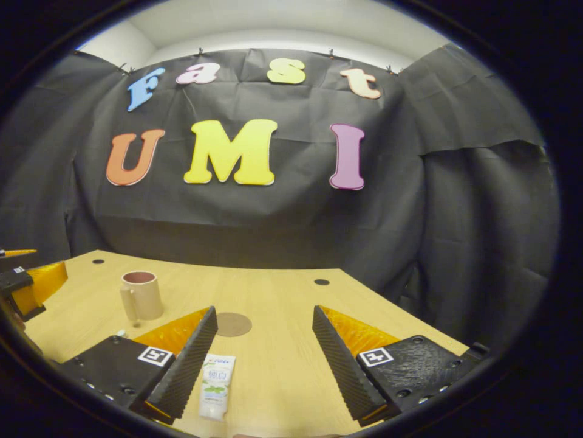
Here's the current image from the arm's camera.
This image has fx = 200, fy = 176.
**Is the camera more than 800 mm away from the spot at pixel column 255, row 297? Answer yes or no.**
no

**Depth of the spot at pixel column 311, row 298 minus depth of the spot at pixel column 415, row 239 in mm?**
-260 mm

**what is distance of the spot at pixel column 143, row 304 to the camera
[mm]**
267 mm

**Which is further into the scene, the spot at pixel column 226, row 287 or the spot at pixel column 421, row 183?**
the spot at pixel column 421, row 183

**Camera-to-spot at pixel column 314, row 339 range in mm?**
322 mm

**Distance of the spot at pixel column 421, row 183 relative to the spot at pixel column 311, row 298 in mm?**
762 mm

